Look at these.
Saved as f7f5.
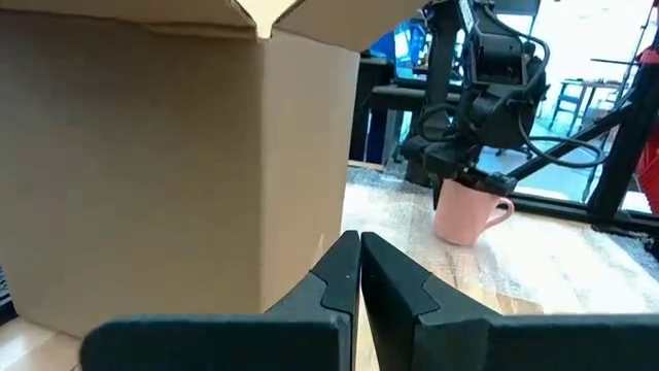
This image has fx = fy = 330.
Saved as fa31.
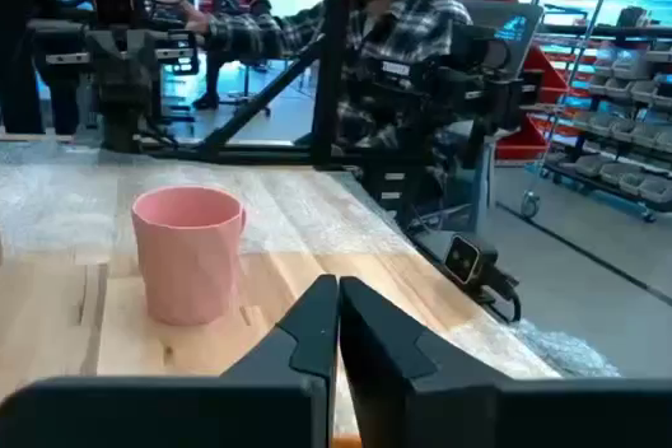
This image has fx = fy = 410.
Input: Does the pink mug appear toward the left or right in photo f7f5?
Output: right
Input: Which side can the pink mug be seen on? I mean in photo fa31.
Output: left
